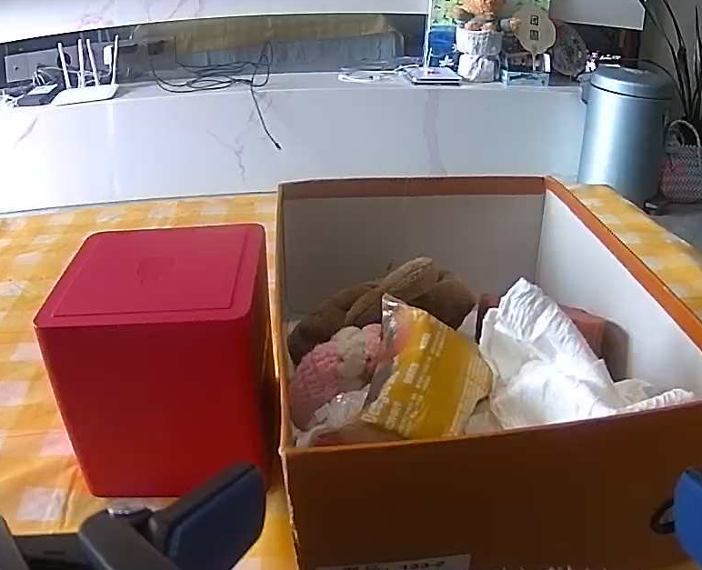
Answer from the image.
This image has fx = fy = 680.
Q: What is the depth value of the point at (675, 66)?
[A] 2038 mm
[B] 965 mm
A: A
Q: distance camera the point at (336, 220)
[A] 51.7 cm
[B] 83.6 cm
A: A
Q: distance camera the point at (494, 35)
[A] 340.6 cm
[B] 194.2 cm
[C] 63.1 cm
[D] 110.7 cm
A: B
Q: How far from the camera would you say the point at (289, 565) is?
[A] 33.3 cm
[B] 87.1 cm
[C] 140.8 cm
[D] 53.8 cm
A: A
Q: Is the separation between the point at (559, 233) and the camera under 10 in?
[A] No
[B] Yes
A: A
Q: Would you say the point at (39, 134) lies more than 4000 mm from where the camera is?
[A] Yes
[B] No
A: B
